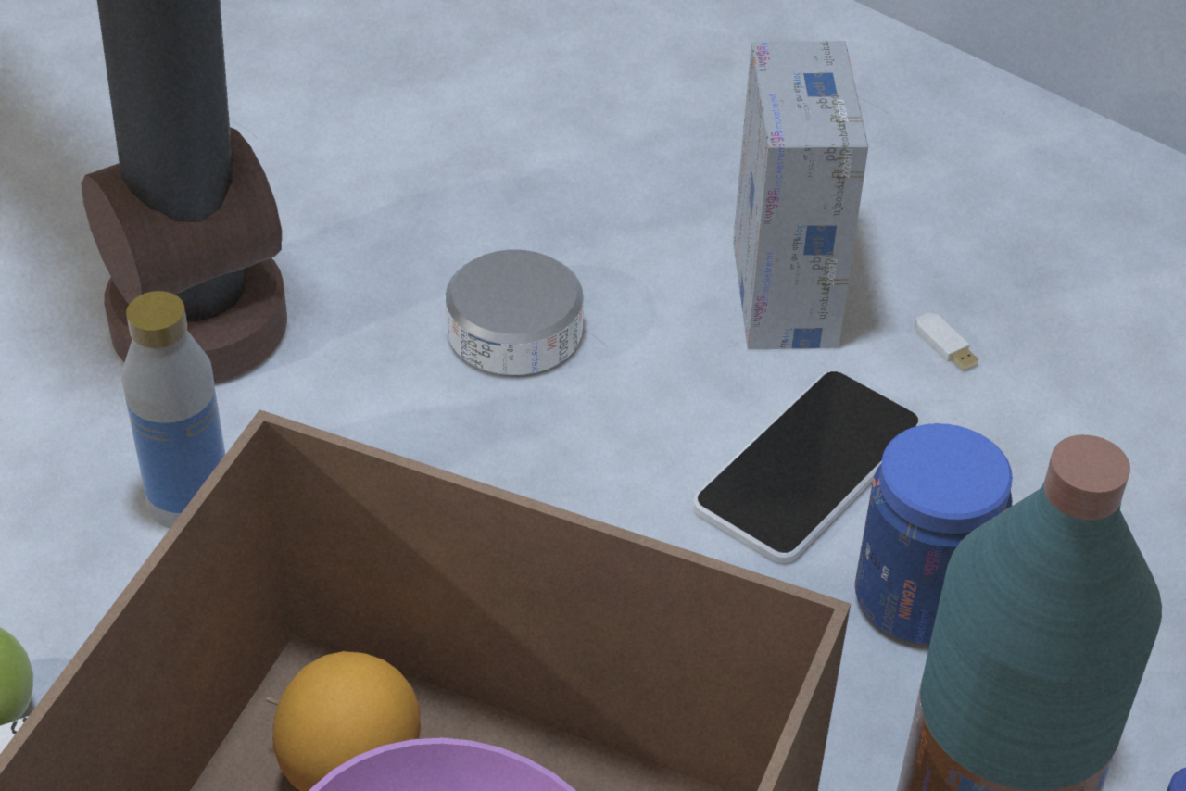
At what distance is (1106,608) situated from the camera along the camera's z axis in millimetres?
792

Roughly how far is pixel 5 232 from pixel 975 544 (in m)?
0.756

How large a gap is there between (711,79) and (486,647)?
0.575 m

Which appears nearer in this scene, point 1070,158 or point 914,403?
point 914,403

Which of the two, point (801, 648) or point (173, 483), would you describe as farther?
point (173, 483)

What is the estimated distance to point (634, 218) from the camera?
1349 millimetres

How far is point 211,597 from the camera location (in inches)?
38.54

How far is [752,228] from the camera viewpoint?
1.225 metres

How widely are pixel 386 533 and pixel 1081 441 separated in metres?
0.366

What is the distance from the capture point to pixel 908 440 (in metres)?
1.062

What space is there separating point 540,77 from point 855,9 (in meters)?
0.253

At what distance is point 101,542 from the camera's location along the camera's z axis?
114.1cm

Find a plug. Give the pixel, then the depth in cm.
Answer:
[945, 340], 126.0 cm

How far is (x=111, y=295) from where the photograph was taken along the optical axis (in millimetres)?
1234

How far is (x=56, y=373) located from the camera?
123.5cm

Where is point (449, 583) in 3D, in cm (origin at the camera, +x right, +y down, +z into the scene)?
(-7.1, 9.3, 100.5)

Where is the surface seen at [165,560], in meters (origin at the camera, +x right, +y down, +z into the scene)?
(-0.194, 0.075, 0.919)

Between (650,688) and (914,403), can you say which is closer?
(650,688)
